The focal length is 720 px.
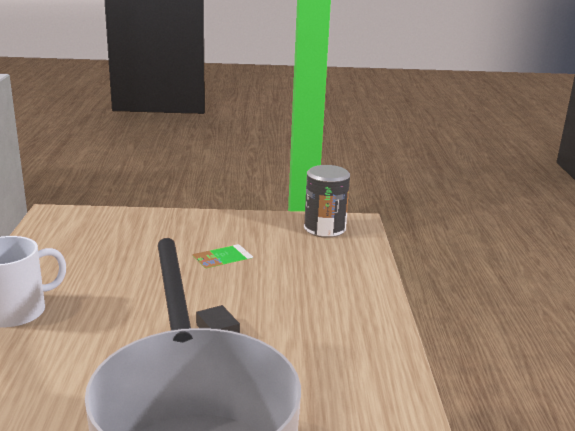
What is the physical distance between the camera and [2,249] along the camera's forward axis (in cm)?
99.3

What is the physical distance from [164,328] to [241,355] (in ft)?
0.78

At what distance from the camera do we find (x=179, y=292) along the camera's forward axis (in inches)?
31.65

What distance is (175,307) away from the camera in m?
0.78

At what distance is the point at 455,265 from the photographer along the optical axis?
250.1 centimetres

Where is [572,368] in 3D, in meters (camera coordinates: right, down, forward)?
(0.779, 0.419, 1.961)

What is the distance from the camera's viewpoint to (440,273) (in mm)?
2441

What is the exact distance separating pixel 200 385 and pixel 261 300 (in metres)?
0.27

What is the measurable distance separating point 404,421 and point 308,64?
157.2 centimetres

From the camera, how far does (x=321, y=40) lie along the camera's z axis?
2186 mm

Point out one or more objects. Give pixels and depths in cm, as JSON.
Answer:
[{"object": "can", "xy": [326, 200], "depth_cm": 121.3}, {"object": "pot", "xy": [193, 418], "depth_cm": 79.0}, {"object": "block", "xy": [217, 319], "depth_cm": 94.9}, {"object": "mug", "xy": [10, 283], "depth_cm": 92.7}]

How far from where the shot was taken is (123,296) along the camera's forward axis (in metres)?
1.03

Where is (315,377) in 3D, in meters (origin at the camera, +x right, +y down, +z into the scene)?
(0.034, 0.199, 0.875)

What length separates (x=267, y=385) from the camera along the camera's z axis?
0.75 m
